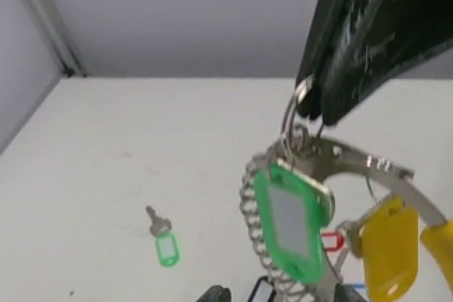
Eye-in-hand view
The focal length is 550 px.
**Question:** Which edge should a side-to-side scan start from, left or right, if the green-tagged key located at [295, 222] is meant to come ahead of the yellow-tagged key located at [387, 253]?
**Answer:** Left.

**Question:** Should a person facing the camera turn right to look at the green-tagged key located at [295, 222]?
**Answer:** No.

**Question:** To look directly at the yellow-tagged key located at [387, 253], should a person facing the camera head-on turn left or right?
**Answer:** Left.

